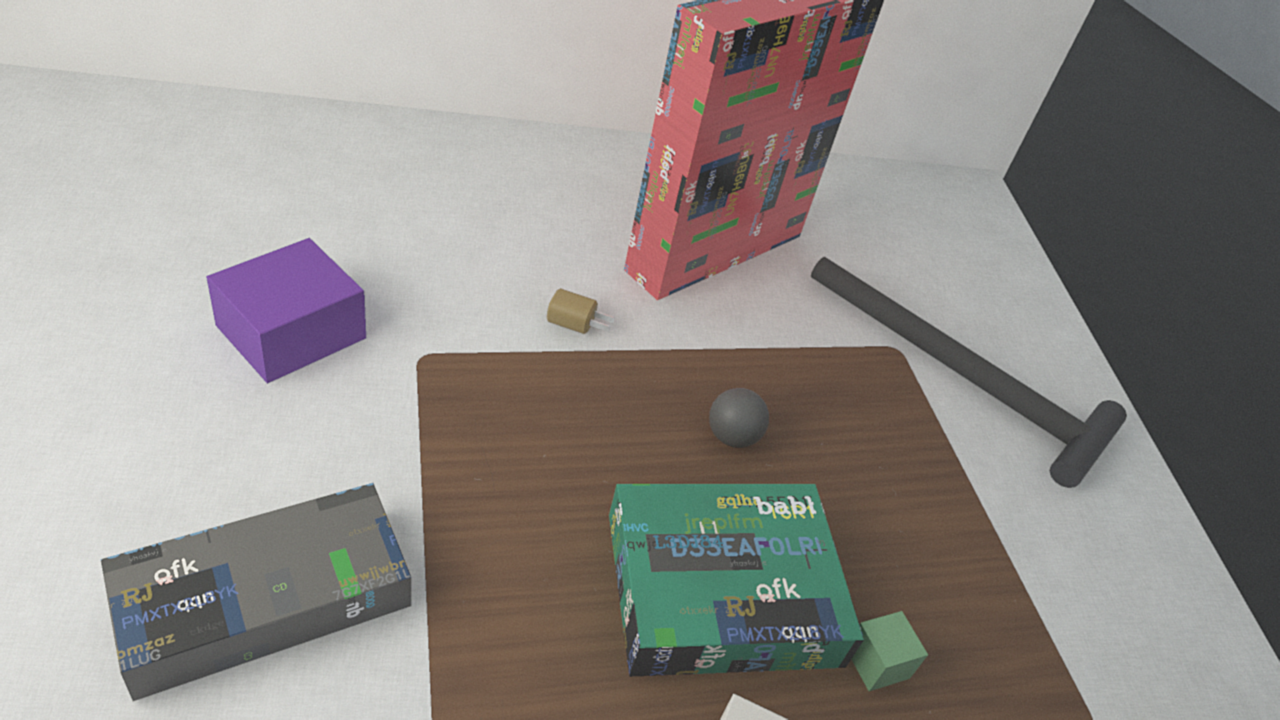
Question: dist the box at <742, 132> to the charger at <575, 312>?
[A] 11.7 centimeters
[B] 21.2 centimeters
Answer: B

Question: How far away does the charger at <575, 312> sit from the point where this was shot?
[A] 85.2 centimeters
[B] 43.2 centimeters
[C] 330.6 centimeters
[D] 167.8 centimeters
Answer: A

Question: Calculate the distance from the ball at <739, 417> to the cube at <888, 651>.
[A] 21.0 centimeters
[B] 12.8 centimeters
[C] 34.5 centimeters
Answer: A

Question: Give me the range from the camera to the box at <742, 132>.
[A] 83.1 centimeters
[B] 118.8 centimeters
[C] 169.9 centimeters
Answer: A

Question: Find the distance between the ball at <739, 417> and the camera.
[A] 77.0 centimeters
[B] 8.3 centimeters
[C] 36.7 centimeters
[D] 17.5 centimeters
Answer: A

